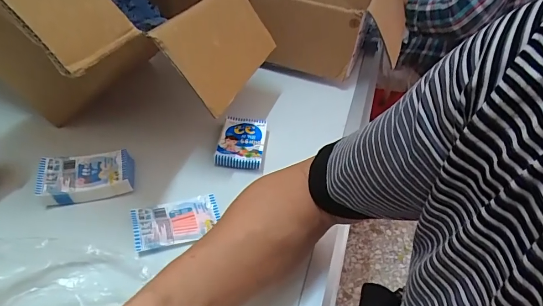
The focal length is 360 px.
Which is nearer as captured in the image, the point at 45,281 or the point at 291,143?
the point at 45,281

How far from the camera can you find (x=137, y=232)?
1.367 ft

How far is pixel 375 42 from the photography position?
0.930 m

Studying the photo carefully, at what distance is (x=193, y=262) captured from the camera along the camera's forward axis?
27.4 cm

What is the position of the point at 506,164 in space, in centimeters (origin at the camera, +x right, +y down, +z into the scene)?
(14.2, 0.7, 22.0)

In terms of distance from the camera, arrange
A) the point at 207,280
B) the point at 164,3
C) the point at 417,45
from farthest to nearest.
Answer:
1. the point at 417,45
2. the point at 164,3
3. the point at 207,280

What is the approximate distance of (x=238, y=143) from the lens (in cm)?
56.1

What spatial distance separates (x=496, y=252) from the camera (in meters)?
0.231

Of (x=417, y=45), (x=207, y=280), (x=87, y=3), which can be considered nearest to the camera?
(x=207, y=280)

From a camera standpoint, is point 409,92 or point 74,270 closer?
point 409,92

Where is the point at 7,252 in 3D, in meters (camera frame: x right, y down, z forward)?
(-0.251, 0.095, 0.345)

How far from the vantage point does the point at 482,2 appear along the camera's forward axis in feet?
2.726

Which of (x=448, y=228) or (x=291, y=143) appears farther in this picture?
(x=291, y=143)

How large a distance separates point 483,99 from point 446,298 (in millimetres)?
148

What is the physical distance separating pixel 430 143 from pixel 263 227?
15.1 cm

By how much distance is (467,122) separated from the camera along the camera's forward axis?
23.3cm

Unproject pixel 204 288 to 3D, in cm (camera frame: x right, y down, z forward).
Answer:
(-5.0, 10.0, 26.8)

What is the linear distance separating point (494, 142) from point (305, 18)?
90.6 cm

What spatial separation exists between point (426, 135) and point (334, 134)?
0.597 m

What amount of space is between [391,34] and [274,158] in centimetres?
39.2

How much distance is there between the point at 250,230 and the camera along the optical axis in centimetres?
30.9

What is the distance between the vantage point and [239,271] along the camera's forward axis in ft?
0.955

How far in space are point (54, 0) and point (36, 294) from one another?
0.283 m
